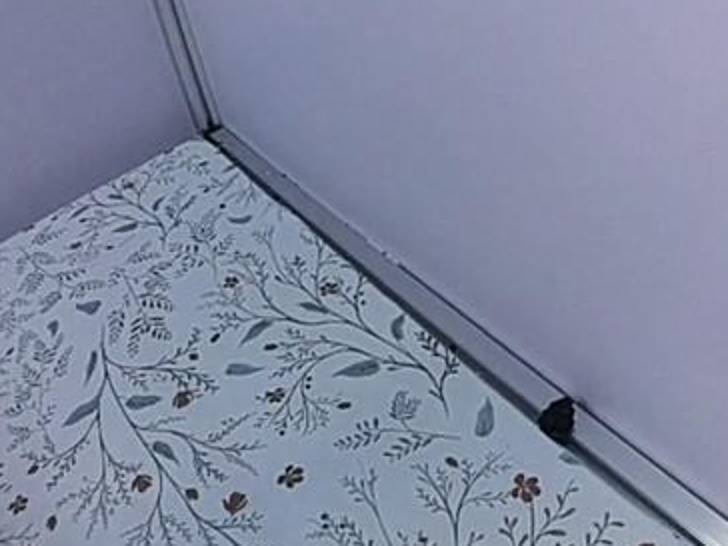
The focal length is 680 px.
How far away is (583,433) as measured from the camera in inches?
16.08

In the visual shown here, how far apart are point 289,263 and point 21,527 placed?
30.9 centimetres

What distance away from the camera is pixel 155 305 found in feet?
1.90

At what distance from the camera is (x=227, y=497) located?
1.365 ft

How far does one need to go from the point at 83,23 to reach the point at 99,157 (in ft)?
0.57

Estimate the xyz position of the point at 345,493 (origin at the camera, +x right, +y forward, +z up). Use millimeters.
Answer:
(-13, 402, -134)

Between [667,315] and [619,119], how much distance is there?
0.337 feet

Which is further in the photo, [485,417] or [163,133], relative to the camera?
[163,133]

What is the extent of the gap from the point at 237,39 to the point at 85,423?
1.287ft

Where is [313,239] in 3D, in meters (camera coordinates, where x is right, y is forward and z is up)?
(-0.045, 0.605, 0.030)

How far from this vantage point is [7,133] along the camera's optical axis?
738 millimetres

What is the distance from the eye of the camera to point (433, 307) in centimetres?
51.6

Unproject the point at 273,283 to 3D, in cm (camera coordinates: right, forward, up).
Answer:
(-7.6, 57.1, -0.8)

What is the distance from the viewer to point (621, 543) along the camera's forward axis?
1.103 feet

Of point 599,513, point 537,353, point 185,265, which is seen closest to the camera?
point 599,513

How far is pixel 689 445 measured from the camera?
0.34 meters

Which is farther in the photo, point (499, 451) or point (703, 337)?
point (499, 451)

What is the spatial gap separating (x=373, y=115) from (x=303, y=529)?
0.28 m

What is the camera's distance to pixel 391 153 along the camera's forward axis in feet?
1.58

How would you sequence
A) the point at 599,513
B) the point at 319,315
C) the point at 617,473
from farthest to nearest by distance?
the point at 319,315 > the point at 617,473 > the point at 599,513

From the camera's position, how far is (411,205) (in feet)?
1.63

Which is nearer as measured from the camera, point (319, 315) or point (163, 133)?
point (319, 315)

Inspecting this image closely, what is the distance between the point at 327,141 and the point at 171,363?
0.744 ft
